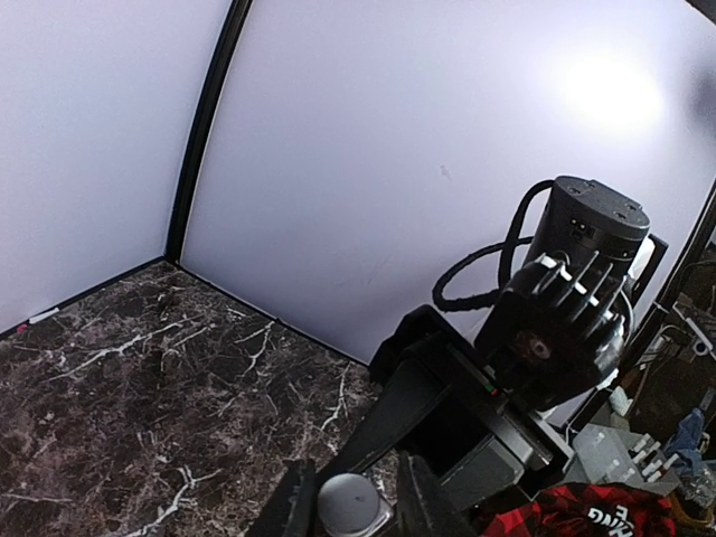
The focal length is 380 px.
What's the distance to point <603, 403> from the camera position?
Answer:
66.7 cm.
What depth does the camera see point <176, 490> at?
Answer:
37.2 cm.
Quick sanity check: point <667, 129> more than 39 cm out from the camera? Yes or no?
Answer:
Yes.
is point <609, 154> closer than 20 cm to the camera
Yes or no?
Answer:
No.
What's the z-distance of point <151, 68> from the camera?
Answer:
55.2 cm.
What's the distance from my viewpoint to point <72, 303>?
Answer:
55.6 cm.
Calculate the distance from point <667, 129> to point <72, 303>.
Answer:
111.3 cm.
